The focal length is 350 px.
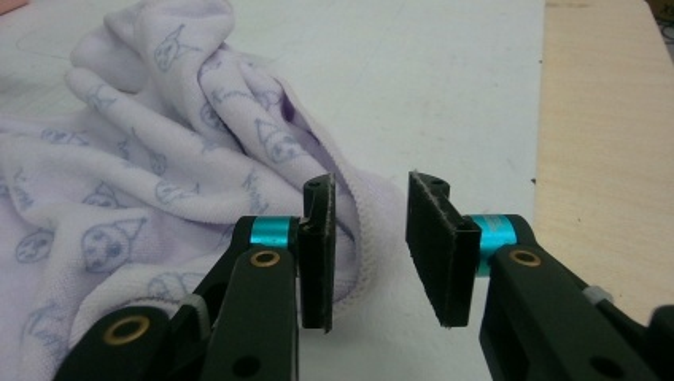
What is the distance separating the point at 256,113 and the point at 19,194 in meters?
0.116

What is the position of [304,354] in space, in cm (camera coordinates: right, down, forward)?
(-1.2, 6.3, 13.2)

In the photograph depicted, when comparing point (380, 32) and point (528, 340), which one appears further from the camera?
point (380, 32)

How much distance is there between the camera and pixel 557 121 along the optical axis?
0.219 metres

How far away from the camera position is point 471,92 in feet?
0.771

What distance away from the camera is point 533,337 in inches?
2.12

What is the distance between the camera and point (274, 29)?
1.042ft

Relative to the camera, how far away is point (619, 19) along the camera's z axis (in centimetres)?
31.8

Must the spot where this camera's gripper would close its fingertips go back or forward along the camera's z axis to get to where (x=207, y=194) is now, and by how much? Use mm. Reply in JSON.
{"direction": "forward", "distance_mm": 40}

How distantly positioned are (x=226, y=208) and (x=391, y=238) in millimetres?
69

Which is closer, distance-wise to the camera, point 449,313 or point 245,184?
point 449,313

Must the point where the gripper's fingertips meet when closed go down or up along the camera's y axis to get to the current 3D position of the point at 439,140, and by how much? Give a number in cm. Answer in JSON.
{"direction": "up", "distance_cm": 3.6}

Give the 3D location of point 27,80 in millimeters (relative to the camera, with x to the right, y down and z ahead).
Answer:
(-257, -92, 286)

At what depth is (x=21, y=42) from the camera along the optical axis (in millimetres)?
337

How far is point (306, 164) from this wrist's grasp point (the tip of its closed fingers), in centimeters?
3.9

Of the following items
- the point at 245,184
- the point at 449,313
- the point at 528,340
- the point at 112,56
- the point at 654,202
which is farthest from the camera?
the point at 112,56

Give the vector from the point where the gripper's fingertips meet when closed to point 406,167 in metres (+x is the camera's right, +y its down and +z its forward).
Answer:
(0.030, -0.019, 0.081)

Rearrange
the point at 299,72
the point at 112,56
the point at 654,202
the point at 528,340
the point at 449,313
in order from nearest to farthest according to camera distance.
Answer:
1. the point at 528,340
2. the point at 449,313
3. the point at 654,202
4. the point at 112,56
5. the point at 299,72

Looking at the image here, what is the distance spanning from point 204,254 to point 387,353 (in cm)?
8.3

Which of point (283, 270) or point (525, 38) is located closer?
point (283, 270)

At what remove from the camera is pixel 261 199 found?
138 millimetres

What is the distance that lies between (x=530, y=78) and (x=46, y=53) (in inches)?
16.31

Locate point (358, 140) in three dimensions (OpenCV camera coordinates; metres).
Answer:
(0.013, -0.030, 0.210)

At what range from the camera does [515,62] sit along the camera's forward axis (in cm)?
25.7

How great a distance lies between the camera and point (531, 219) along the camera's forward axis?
16.7 centimetres

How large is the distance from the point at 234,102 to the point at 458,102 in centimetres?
14.7

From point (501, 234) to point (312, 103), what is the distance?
0.184m
